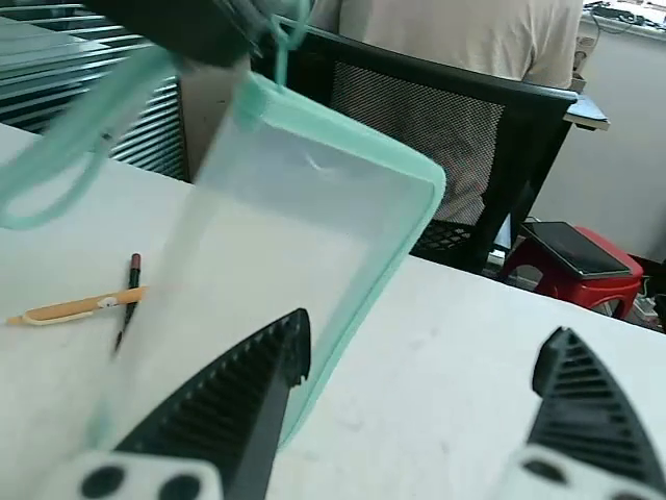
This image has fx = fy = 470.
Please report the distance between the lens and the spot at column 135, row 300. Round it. I'd estimate 40 cm.
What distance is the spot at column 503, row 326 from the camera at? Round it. Maybe 47 cm.
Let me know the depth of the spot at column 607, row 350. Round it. 47 cm.
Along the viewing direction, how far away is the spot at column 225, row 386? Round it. That's 10 cm.
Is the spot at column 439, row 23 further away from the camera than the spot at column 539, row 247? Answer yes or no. no
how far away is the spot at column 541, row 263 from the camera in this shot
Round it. Roughly 118 cm from the viewpoint.
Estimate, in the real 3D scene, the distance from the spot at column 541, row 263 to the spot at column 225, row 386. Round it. 120 cm or so.
